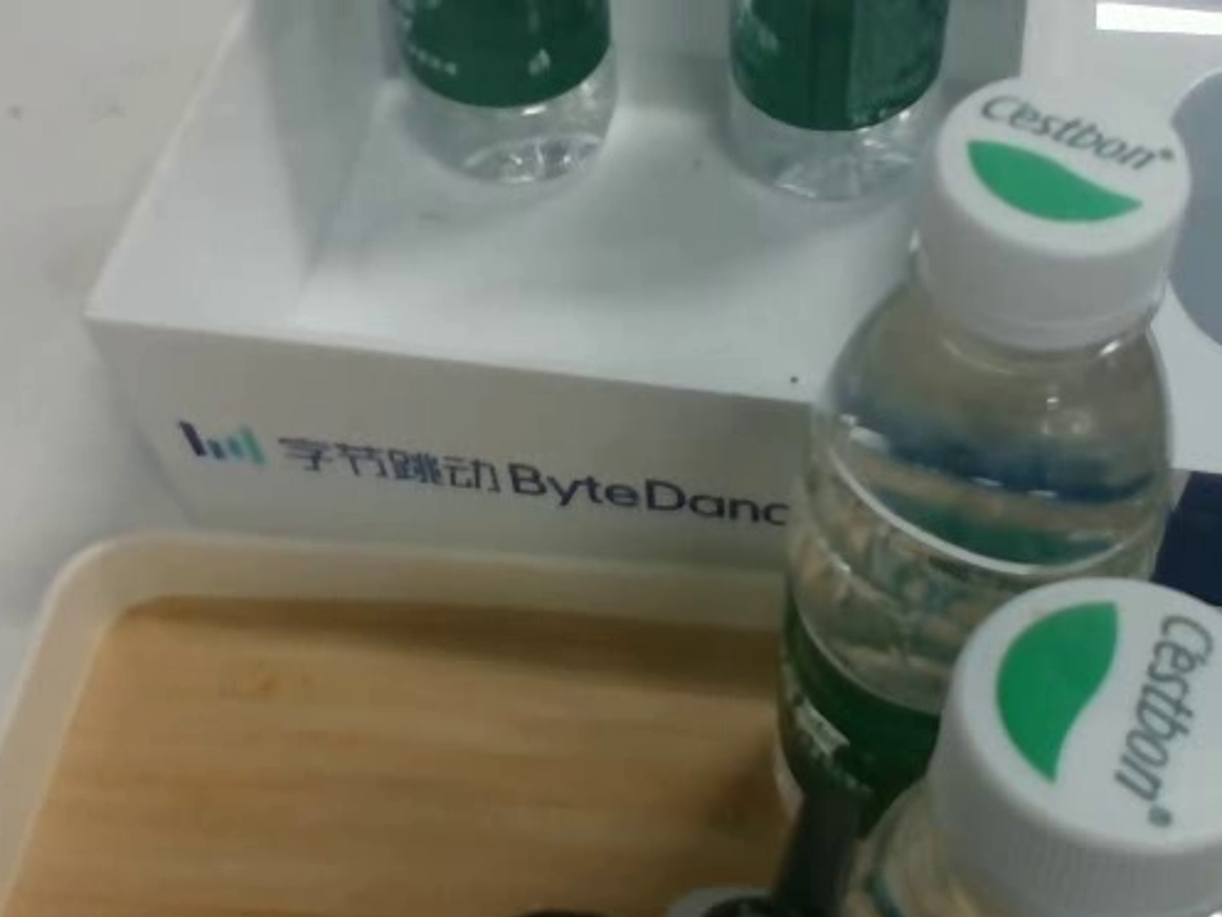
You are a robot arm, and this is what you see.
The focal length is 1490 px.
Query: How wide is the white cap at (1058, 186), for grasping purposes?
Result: That'd be about 3.1 cm.
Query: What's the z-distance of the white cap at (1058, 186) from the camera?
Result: Approximately 18.3 cm.
